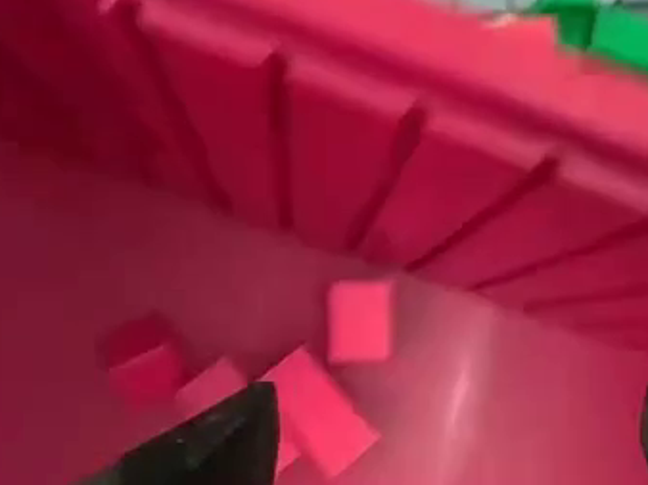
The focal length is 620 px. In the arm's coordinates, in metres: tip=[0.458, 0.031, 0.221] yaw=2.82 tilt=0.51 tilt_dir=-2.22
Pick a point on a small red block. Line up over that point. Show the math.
Small red block: at (142, 361)
Where the gripper would land: (353, 396)
Gap right in the image ≈ -0.101 m
Gap up in the image ≈ 0.017 m
Image right, in the arm's axes = (cos(yaw), sin(yaw)) = (cos(2.82), sin(2.82)) = (-0.949, 0.316)
Image up, in the arm's axes = (-sin(yaw), cos(yaw)) = (-0.316, -0.949)
Move = gap right × image right + gap up × image up = -0.101 × (-0.949, 0.316) + 0.017 × (-0.316, -0.949) = (0.090, -0.048) m
Target = tip + move = (0.458, 0.031) + (0.090, -0.048) = (0.548, -0.017) m
Distance to move = √(0.090² + (-0.048)²) = 0.102 m
Lined up before moving (within 0.02 m)? 0.102 ≥ 0.02, so no
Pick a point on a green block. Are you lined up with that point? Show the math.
Green block: at (645, 45)
Where the gripper would land: (353, 396)
Gap right in the image ≈ 0.159 m
Gap up in the image ≈ 0.194 m
Image right, in the arm's axes = (cos(yaw), sin(yaw)) = (cos(2.82), sin(2.82)) = (-0.949, 0.316)
Image up, in the arm's axes = (-sin(yaw), cos(yaw)) = (-0.316, -0.949)
Move = gap right × image right + gap up × image up = 0.159 × (-0.949, 0.316) + 0.194 × (-0.316, -0.949) = (-0.212, -0.134) m
Target = tip + move = (0.458, 0.031) + (-0.212, -0.134) = (0.246, -0.103) m
Distance to move = √((-0.212)² + (-0.134)²) = 0.251 m
Lined up (within 0.02 m)? 0.251 ≥ 0.02, so no
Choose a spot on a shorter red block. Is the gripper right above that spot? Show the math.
Shorter red block: at (326, 428)
Where the gripper would land: (353, 396)
Gap right in the image ≈ -0.015 m
Gap up in the image ≈ -0.015 m
Image right, in the arm's axes = (cos(yaw), sin(yaw)) = (cos(2.82), sin(2.82)) = (-0.949, 0.316)
Image up, in the arm's axes = (-sin(yaw), cos(yaw)) = (-0.316, -0.949)
Move = gap right × image right + gap up × image up = -0.015 × (-0.949, 0.316) + (-0.015) × (-0.316, -0.949) = (0.019, 0.009) m
Target = tip + move = (0.458, 0.031) + (0.019, 0.009) = (0.477, 0.040) m
Distance to move = √(0.019² + 0.009²) = 0.021 m
Lined up (within 0.02 m)? 0.021 ≥ 0.02, so no
